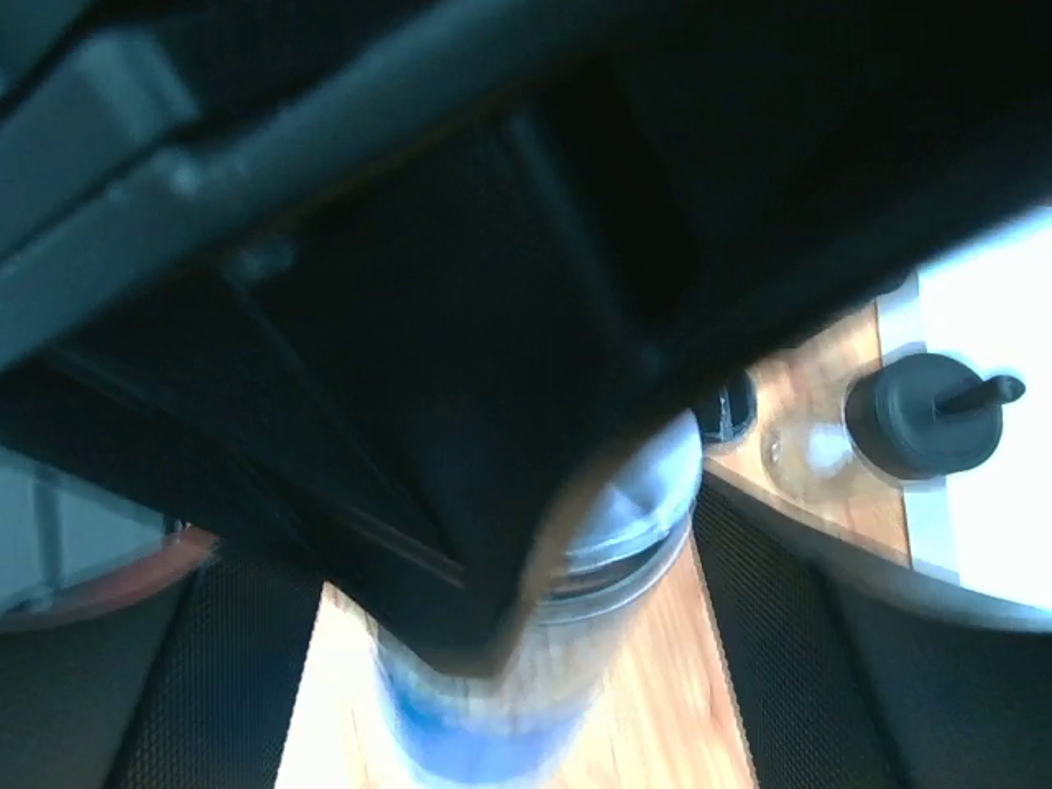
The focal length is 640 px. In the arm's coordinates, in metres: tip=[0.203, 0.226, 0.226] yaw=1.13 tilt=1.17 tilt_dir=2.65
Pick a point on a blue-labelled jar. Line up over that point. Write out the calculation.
Blue-labelled jar: at (502, 730)
Where the gripper would land: (514, 478)
Gap right in the image ≈ -0.003 m
Gap up in the image ≈ -0.052 m
Image right, in the arm's axes = (cos(yaw), sin(yaw)) = (cos(1.13), sin(1.13)) = (0.427, 0.904)
Image up, in the arm's axes = (-sin(yaw), cos(yaw)) = (-0.904, 0.427)
Move = gap right × image right + gap up × image up = -0.003 × (0.427, 0.904) + (-0.052) × (-0.904, 0.427) = (0.046, -0.025) m
New position = tip + move = (0.203, 0.226) + (0.046, -0.025) = (0.249, 0.201) m
Distance to move = √(0.046² + (-0.025)²) = 0.052 m
Lined up before the move (within 0.02 m)? 0.052 ≥ 0.02, so no
